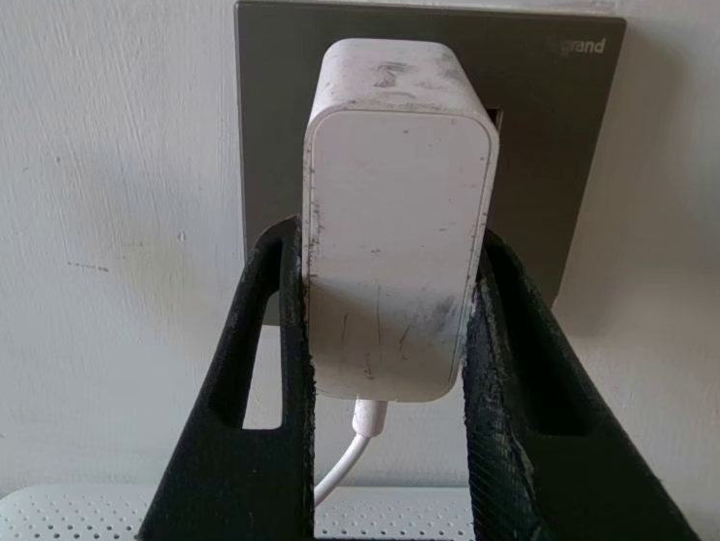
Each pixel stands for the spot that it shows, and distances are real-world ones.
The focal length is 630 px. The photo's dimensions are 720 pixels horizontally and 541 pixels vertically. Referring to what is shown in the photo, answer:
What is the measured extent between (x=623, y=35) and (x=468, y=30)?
36 millimetres

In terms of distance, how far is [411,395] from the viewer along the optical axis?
4.91 inches

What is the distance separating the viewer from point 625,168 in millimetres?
174

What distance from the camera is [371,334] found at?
11.7 centimetres

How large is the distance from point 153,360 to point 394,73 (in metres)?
0.147

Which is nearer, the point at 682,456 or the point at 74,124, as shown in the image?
the point at 74,124

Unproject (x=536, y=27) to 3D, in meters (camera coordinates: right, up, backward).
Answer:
(0.041, 0.056, -0.150)

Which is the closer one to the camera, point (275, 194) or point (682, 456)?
point (275, 194)

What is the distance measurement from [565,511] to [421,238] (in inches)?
1.95

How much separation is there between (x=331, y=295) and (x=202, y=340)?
4.33 inches

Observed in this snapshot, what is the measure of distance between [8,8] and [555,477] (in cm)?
17.3

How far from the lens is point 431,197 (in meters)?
0.103

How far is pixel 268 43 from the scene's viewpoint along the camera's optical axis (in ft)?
0.505

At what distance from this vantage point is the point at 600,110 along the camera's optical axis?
16.0 centimetres

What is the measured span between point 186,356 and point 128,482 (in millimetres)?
70

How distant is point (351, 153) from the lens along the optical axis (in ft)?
0.327

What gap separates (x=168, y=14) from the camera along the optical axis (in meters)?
0.160

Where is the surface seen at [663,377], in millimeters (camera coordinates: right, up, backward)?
(95, -34, -206)

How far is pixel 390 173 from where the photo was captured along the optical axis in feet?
0.332

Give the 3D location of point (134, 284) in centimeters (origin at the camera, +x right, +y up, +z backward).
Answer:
(-7.4, -0.5, -20.2)

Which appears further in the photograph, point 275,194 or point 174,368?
point 174,368
